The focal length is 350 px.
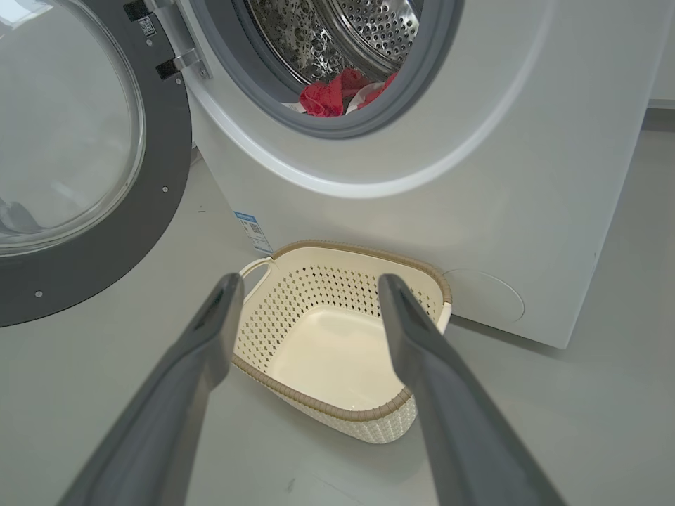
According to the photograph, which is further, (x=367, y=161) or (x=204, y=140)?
(x=204, y=140)

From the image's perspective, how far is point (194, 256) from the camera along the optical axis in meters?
0.86

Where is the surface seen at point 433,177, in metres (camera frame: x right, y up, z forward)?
(0.102, 0.081, 0.394)

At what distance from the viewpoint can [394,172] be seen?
431 millimetres

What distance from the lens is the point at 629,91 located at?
10.41 inches

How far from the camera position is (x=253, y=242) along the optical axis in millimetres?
720

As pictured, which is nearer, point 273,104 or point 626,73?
point 626,73

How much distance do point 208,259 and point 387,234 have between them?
20.72 inches

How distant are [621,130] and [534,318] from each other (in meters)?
0.25

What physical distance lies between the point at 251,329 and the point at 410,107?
1.192 ft

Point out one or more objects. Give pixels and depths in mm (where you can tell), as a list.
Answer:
- washer (481,175): 364 mm
- drum (368,29)

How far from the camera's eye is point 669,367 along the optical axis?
431 mm

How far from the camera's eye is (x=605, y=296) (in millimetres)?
526

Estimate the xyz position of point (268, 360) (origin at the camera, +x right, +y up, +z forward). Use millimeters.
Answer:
(-113, -174, 542)

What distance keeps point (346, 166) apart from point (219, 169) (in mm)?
241

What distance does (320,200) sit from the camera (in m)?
0.51

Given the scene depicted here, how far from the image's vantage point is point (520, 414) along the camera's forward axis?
0.43 metres

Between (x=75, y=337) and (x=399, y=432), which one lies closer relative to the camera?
(x=399, y=432)
